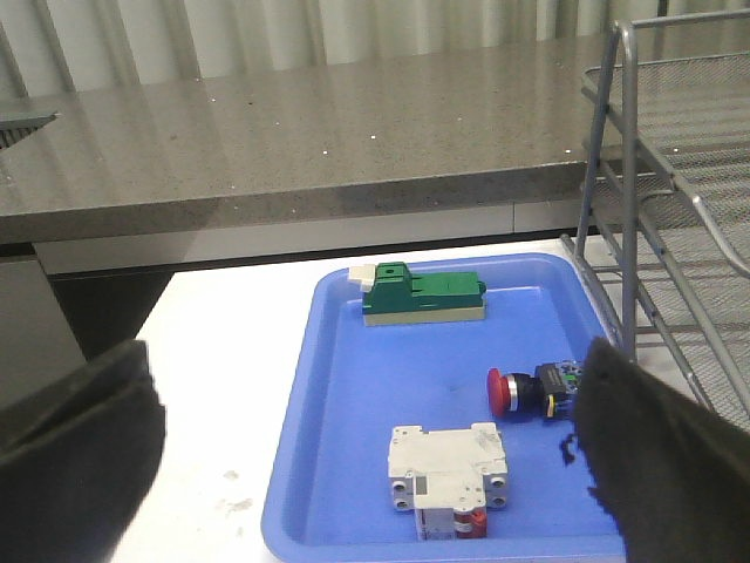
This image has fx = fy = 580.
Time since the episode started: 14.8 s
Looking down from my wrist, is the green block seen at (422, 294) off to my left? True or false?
false
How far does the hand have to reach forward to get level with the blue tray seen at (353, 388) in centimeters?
32.4 centimeters
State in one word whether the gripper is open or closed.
Open
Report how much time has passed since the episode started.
14.8 s
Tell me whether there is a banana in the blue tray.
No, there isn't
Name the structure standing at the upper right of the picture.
A grey metal wire rack
